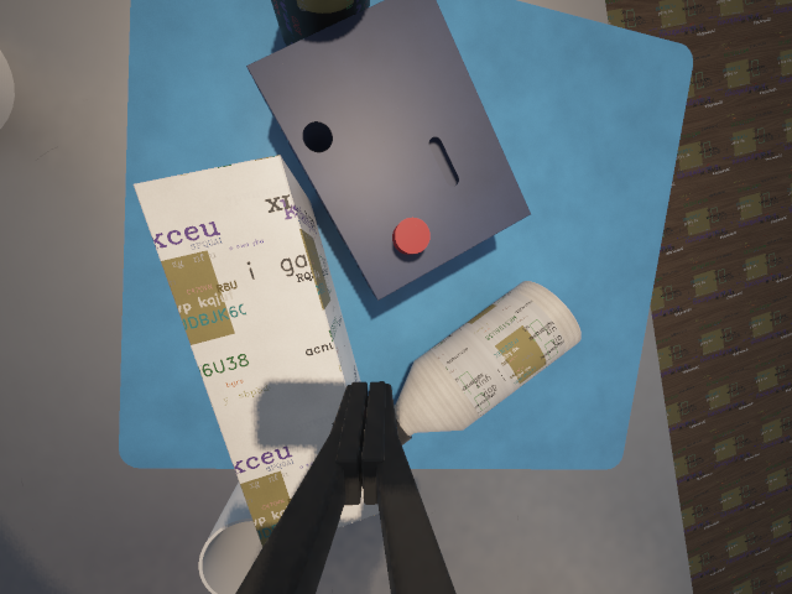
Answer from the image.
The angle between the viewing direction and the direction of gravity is 10°.
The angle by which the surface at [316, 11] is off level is 90°.
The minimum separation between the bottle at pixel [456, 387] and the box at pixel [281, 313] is 0.7 centimeters.
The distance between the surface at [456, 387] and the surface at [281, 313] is 13.0 centimeters.
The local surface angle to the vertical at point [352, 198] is 90°.
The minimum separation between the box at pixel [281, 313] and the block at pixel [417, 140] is 0.7 centimeters.
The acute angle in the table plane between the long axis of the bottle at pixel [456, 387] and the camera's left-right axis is 35°.
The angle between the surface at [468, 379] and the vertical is 69°.
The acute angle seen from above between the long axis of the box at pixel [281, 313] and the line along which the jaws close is 77°.
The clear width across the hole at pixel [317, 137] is 1.8 centimeters.
